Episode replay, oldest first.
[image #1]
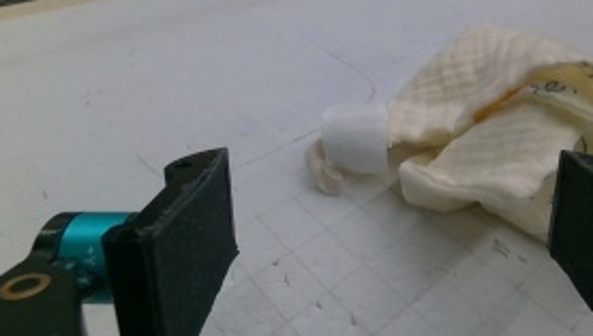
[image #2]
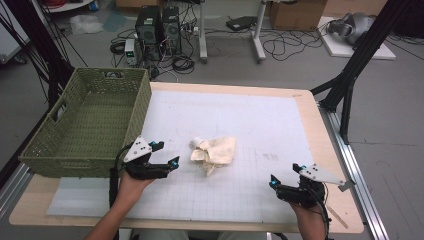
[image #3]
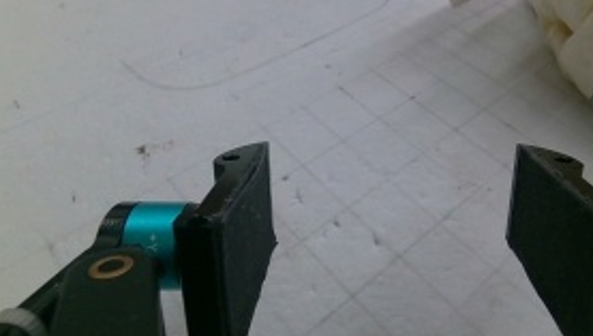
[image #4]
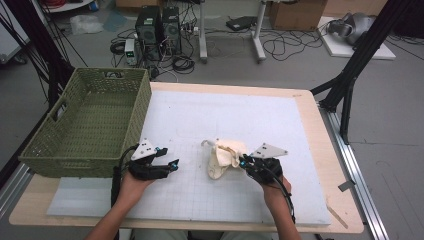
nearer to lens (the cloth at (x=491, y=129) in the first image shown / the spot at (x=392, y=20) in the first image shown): cloth at (x=491, y=129) in the first image shown
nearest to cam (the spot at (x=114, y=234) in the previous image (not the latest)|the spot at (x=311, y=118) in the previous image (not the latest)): spot at (x=114, y=234) in the previous image (not the latest)
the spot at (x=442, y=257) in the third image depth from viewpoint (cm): 14
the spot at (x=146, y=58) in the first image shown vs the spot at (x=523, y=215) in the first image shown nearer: spot at (x=523, y=215) in the first image shown
